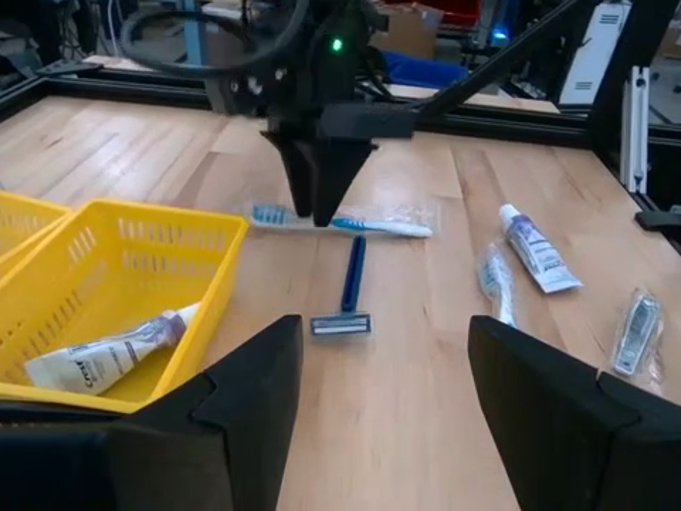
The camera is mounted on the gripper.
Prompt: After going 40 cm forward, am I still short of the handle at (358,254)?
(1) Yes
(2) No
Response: 2

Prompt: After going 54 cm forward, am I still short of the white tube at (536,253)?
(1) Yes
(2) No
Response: 2

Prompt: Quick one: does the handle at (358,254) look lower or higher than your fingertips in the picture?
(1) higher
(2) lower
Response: 1

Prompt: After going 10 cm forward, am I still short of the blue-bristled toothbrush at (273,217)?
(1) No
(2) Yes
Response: 2

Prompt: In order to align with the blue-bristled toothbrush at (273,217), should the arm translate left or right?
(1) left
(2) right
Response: 1

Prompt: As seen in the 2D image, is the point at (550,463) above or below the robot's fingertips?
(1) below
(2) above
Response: 1

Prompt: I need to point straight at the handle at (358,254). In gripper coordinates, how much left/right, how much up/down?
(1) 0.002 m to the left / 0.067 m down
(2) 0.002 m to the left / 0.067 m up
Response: 1

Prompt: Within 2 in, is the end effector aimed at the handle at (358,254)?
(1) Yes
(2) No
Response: 2

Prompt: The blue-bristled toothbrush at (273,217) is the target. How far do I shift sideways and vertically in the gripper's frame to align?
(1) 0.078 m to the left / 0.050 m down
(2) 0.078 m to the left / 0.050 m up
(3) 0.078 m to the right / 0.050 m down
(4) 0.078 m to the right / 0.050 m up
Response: 1

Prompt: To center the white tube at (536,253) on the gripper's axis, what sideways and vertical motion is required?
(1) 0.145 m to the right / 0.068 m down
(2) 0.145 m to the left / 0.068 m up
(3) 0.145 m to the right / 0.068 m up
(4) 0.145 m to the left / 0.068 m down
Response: 1

